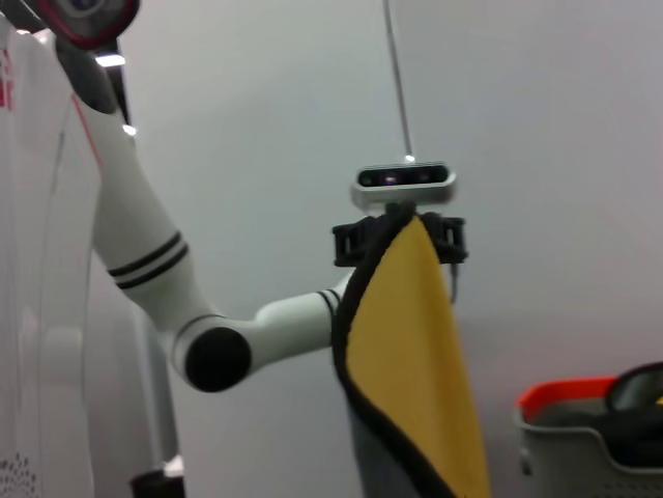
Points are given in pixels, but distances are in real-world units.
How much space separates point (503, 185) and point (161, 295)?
50.7 cm

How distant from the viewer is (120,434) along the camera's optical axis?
10.392ft

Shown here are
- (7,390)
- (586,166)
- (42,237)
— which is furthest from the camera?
(586,166)

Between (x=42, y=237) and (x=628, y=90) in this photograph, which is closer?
(x=42, y=237)

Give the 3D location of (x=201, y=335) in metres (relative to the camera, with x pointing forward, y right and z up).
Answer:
(0.567, -0.124, -0.076)

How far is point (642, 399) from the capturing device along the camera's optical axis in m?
0.752

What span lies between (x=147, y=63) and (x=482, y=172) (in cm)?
50.0

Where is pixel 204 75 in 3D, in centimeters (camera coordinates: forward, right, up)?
(90.0, -19.1, 25.1)

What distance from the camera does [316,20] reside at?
888mm

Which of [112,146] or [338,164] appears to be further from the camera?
[338,164]

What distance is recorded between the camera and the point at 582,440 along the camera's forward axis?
1.864 feet

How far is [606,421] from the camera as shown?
60.7 cm

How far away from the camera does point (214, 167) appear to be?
0.894 metres

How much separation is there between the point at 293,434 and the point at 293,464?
0.040 meters

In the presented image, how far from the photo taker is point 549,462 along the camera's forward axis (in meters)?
0.587

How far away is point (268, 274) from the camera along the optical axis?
0.875 meters

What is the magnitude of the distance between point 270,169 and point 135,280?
38.0cm

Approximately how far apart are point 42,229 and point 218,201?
0.579m

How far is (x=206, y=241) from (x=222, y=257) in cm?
3.3

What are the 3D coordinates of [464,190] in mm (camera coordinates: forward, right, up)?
(863, 173, 84)

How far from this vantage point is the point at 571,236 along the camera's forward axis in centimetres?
85.4

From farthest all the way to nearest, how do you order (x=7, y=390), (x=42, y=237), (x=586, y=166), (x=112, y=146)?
(x=586, y=166) > (x=112, y=146) > (x=42, y=237) > (x=7, y=390)

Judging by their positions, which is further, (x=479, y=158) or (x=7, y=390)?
(x=479, y=158)
